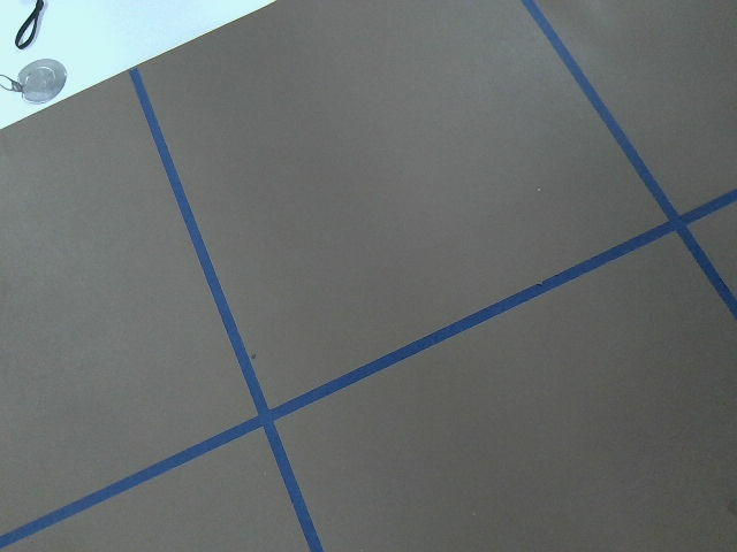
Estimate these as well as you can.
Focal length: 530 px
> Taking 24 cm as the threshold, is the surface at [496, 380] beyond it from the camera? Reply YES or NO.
YES
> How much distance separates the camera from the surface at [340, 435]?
46.0 cm
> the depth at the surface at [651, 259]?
47.1 cm
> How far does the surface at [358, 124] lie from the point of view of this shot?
53.2 cm
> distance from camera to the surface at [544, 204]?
49.3 cm
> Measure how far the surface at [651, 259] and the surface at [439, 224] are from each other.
18.8 cm
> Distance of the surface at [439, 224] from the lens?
49.8 cm
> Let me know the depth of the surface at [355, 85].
54.3 cm
